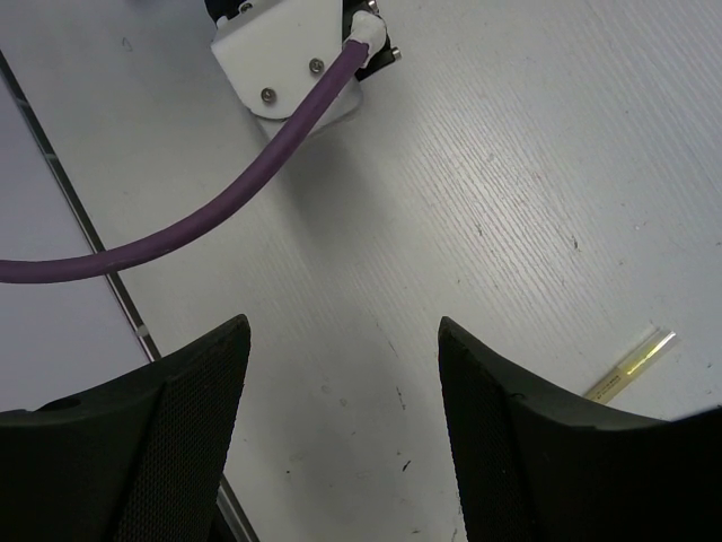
Input: Distance of the thin yellow stick at pixel column 631, row 366 from camera < 49 cm? Answer yes or no.
Output: yes
Input: What's the length of the vector from the spot at column 226, row 168 to the spot at column 606, row 510?
Output: about 31.9 cm
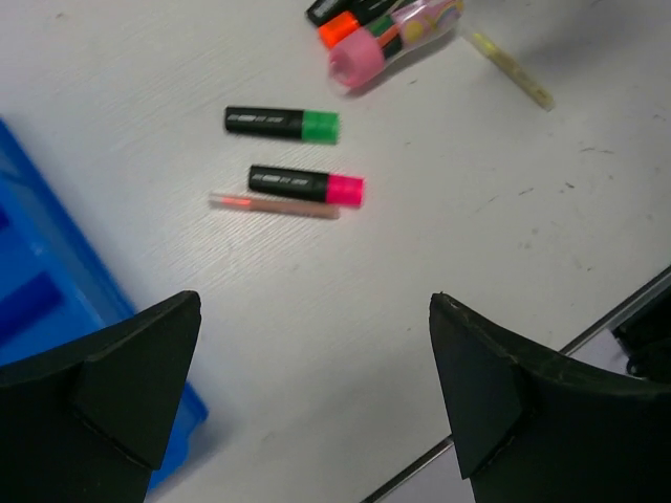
Input: Distance of the pink-capped highlighter at pixel column 306, row 184 from camera < 20 cm? Answer yes or no.
Output: no
Input: What's the length of the vector from the green-capped highlighter at pixel column 281, row 124 to the thin pink stick at pixel column 273, row 204?
Output: about 7.4 cm
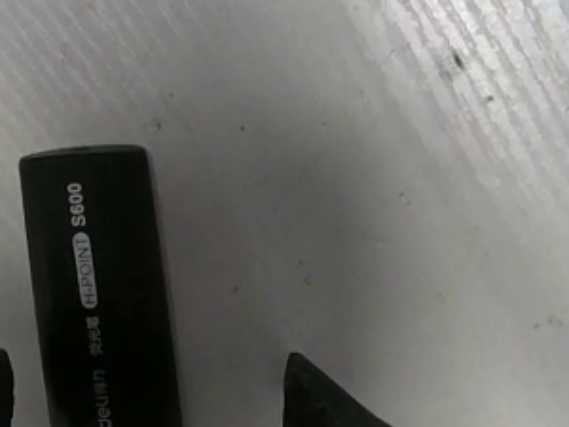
Input: Distance of the spot at column 380, row 158 from camera < 20 cm? Answer yes or no.
Output: yes
Input: What's the length of the vector from the spot at column 387, row 272 to the spot at column 380, row 158?
Output: about 2.1 cm
